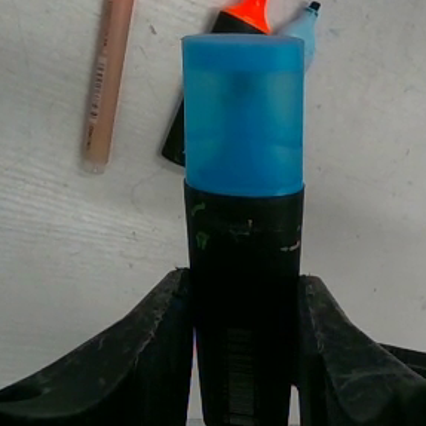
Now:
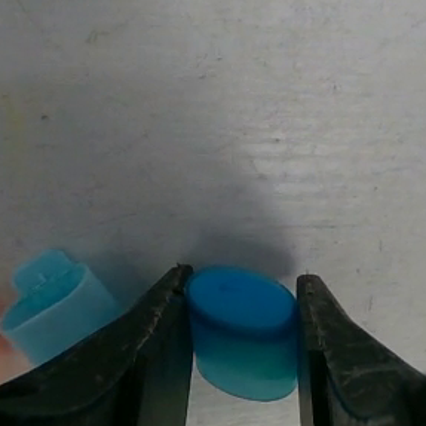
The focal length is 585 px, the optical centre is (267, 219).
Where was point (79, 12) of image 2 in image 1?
out of view
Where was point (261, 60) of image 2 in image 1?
out of view
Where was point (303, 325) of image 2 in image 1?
on the gripper
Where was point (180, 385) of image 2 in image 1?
on the gripper
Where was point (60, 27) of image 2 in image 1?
out of view
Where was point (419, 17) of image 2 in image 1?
out of view
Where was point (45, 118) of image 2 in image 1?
out of view
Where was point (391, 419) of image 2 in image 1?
on the gripper
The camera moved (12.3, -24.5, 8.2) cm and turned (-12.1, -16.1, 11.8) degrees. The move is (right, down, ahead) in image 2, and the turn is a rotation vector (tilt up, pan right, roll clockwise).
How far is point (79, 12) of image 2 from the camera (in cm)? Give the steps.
In image 1: out of view, so can't triangulate
Depth ≈ 11.6 cm
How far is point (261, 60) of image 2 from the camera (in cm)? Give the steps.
In image 1: out of view, so can't triangulate
Depth ≈ 13.0 cm
